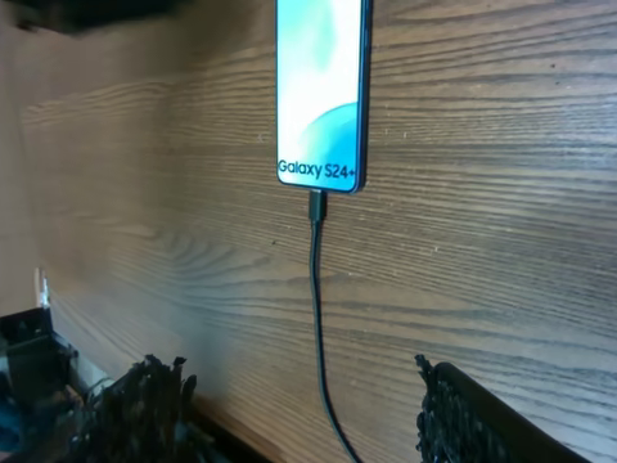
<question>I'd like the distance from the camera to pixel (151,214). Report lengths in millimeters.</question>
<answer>470 millimeters.</answer>
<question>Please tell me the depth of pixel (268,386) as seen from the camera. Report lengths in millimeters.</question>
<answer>379 millimeters.</answer>
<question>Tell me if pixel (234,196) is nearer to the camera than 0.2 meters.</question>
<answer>No.</answer>
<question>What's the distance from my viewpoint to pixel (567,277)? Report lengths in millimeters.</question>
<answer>203 millimeters.</answer>
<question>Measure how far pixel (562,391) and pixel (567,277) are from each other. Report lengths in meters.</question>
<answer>0.061 meters.</answer>
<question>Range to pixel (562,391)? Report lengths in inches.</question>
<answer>8.4 inches.</answer>
